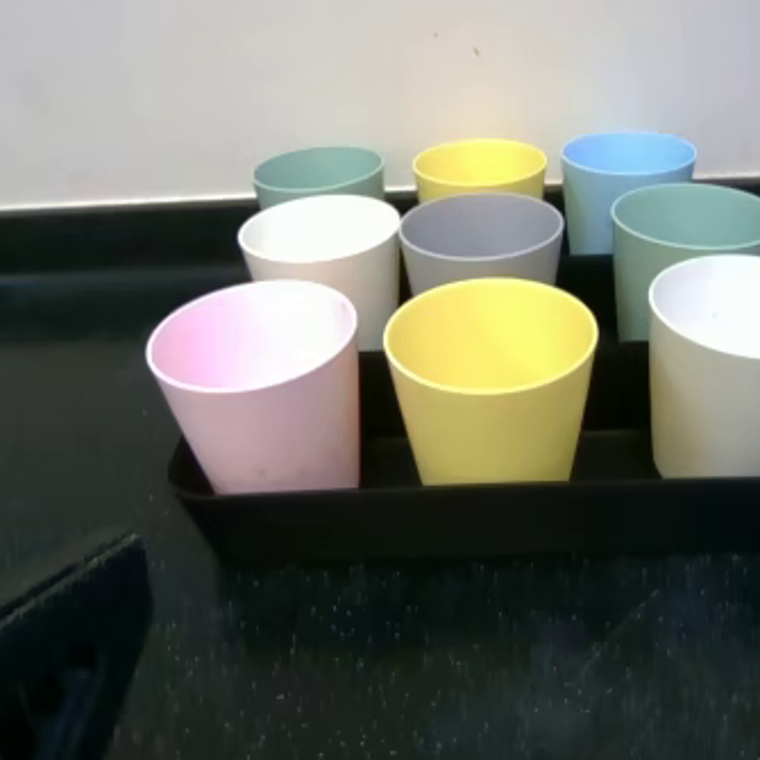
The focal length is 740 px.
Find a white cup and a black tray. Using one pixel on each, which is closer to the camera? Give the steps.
White cup: at (752, 361), depth ≈ 23.9 cm
Black tray: at (522, 518), depth ≈ 26.6 cm
Depths: 23.9 < 26.6
Answer: white cup
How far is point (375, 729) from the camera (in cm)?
22.9
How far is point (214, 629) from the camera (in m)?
0.264
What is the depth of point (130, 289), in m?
0.489
